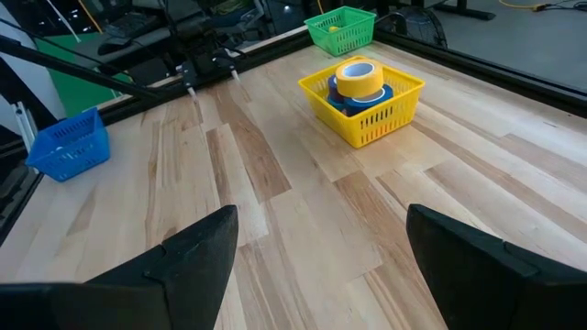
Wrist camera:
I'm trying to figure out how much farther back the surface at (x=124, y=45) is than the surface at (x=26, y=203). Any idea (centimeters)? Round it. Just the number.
49
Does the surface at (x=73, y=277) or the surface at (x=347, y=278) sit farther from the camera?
surface at (x=73, y=277)
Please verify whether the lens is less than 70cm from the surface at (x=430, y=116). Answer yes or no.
Yes
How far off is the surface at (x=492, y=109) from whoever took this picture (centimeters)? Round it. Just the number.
37
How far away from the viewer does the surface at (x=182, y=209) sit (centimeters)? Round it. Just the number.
38
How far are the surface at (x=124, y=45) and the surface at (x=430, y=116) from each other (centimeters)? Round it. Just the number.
103
